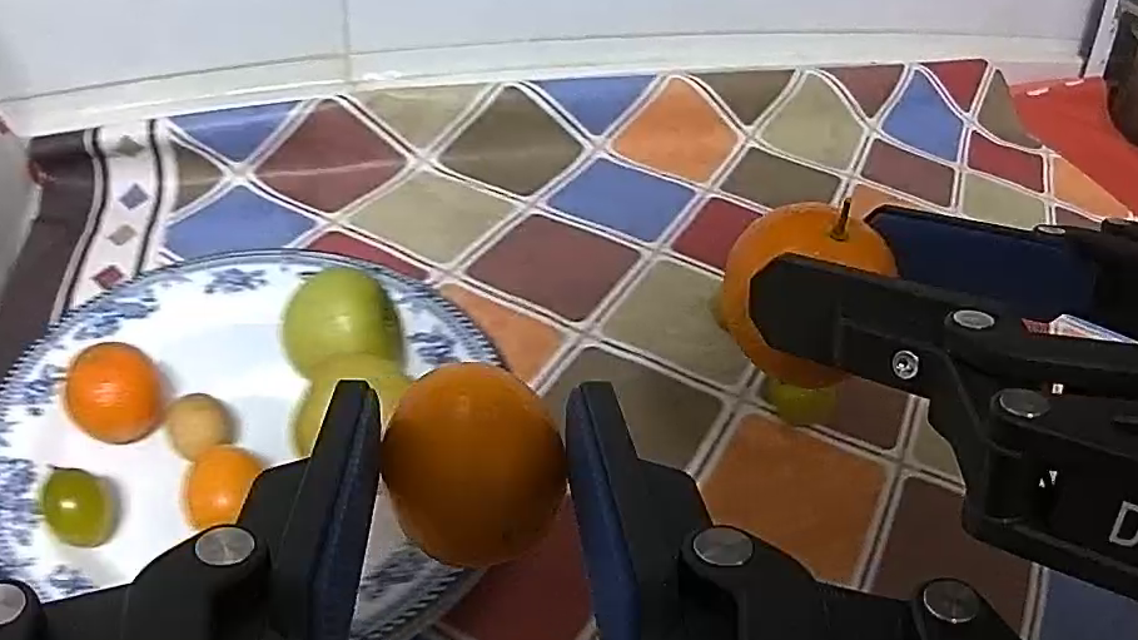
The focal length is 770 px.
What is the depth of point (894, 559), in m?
0.235
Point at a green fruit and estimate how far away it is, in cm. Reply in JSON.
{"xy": [338, 314], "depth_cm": 28.7}
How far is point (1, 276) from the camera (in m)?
0.355
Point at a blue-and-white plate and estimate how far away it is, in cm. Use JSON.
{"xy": [205, 320], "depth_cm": 33.6}
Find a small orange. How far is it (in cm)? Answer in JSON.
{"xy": [470, 443], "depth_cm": 11.5}
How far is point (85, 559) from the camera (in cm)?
22.6
